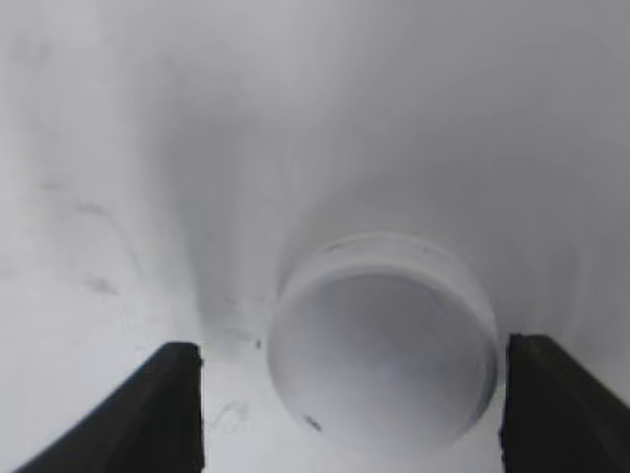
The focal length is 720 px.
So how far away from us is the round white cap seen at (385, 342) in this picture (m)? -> 0.107 m
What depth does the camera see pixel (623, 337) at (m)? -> 0.111 m
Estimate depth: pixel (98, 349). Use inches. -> 5.0 in
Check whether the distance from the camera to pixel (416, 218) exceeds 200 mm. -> no
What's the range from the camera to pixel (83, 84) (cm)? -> 11.1 cm
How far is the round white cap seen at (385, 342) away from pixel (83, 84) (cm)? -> 5.9 cm
